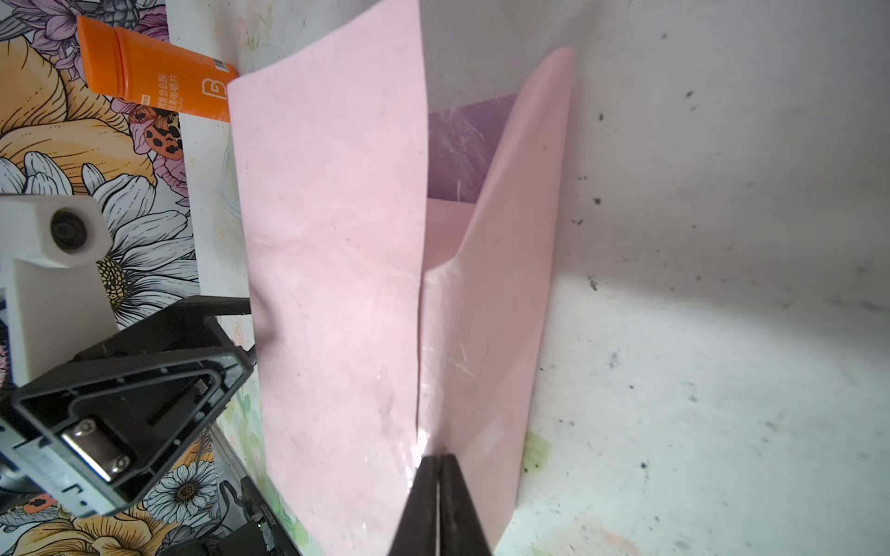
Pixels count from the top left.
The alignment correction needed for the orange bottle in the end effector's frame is 24.9 cm left and 12.8 cm up.
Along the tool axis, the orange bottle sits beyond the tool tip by 25.9 cm.
